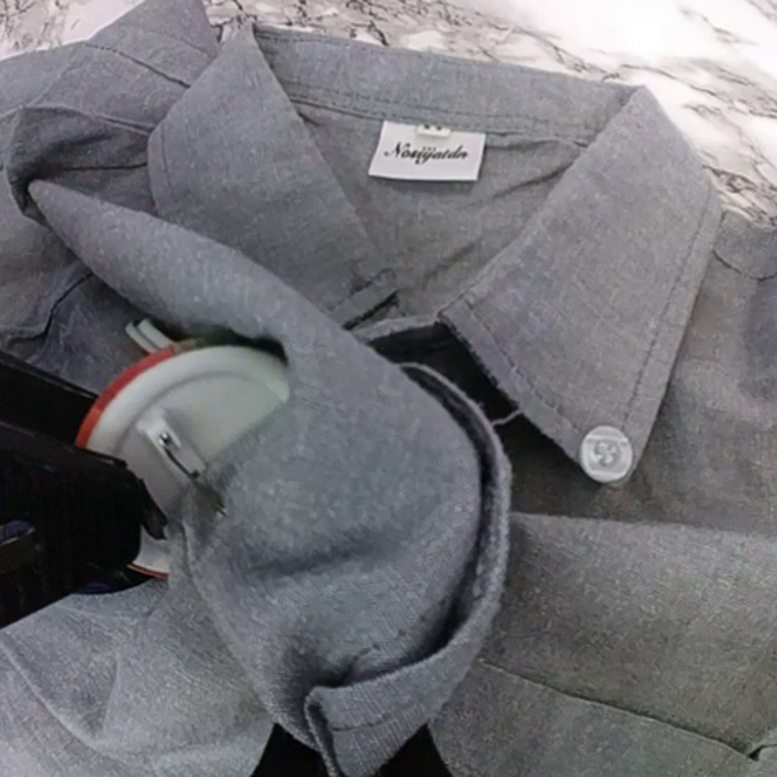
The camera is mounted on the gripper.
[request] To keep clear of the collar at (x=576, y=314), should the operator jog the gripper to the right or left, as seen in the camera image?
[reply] left
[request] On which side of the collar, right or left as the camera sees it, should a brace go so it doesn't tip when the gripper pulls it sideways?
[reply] left
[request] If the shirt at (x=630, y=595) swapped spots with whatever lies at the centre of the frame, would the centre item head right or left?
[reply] right
